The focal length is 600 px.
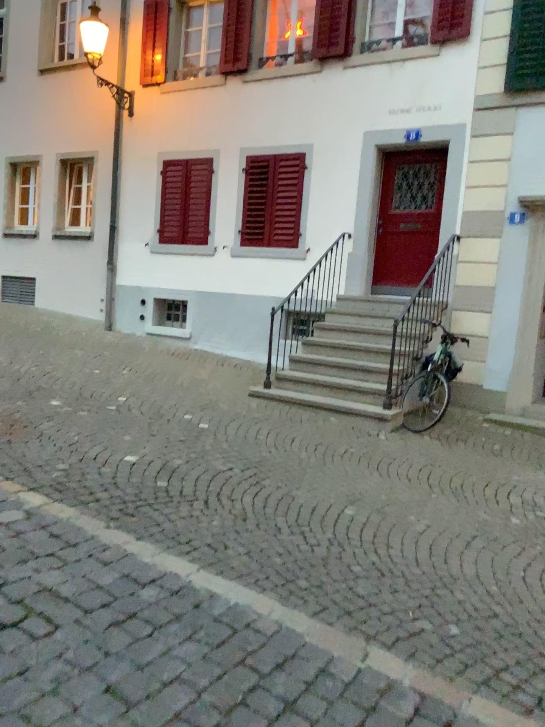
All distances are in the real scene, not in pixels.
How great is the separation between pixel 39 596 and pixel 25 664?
1.47ft

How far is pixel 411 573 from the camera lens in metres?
3.26

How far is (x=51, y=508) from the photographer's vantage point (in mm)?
3363

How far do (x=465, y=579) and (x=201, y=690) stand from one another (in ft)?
5.86

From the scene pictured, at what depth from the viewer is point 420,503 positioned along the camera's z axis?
438 cm

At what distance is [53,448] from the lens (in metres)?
4.38

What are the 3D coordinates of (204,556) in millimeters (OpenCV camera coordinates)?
(-345, 1033, 3092)

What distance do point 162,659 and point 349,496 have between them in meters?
2.33

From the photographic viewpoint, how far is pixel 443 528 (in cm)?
395

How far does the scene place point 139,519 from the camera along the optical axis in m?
3.41

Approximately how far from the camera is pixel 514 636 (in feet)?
9.12

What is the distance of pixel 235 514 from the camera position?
3.72 m

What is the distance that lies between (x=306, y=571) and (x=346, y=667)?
798 mm

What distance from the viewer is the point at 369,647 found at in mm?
2518

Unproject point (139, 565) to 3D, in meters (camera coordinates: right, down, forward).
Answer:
(-0.63, 1.00, 2.88)

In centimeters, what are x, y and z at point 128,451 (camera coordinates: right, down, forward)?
(-109, 73, 457)
